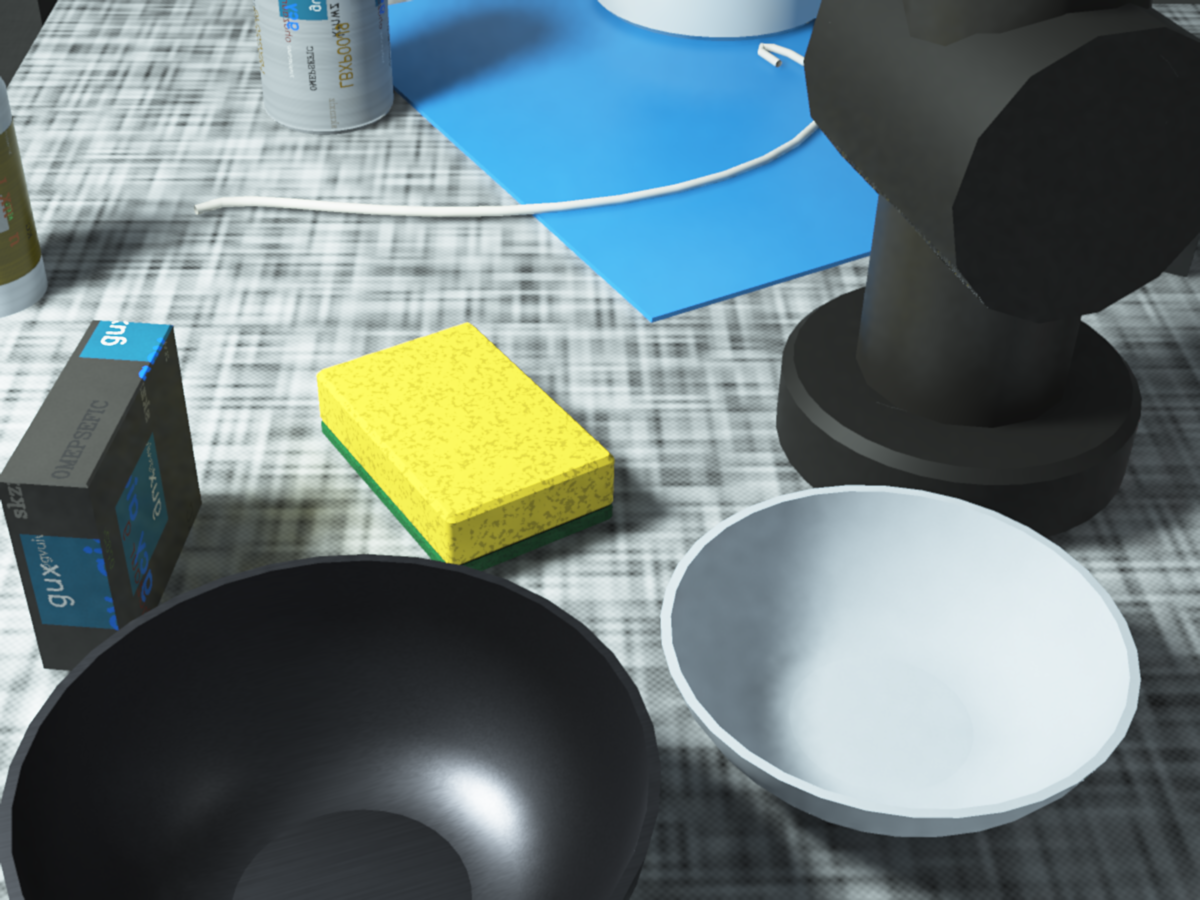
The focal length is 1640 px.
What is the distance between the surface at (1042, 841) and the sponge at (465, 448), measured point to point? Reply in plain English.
That's roughly 232 mm.

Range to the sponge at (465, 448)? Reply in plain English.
The sponge at (465, 448) sits about 578 mm away.

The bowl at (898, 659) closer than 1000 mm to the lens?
yes

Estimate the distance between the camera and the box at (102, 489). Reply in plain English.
The depth is 491 mm.

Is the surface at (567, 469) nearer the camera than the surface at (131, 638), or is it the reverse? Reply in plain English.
The nearer one is the surface at (131, 638).

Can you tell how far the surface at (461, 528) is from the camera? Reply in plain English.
It's 551 mm away.

